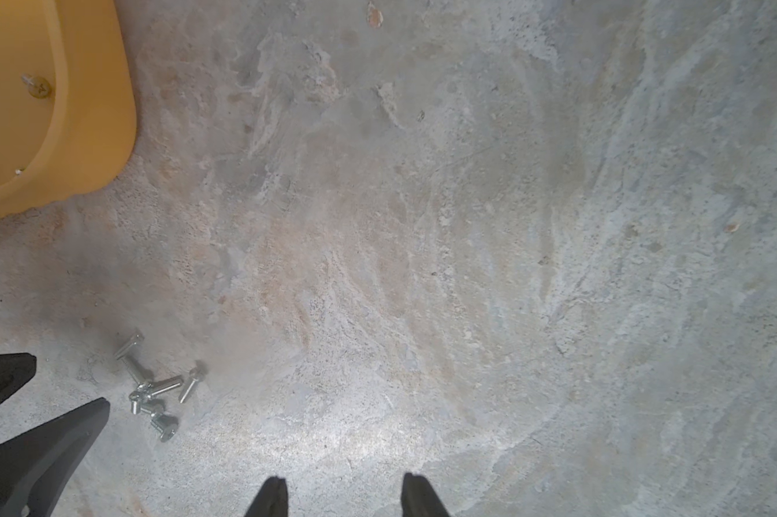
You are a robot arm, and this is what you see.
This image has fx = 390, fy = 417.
tcp to the storage box at (89,85) along the approach axis, how far
Measure in metres.
Around 0.135 m forward.

Which side of the fingers is the storage box at (89,85) on, and how far over? Measure in metres.
0.121 m left, more or less.

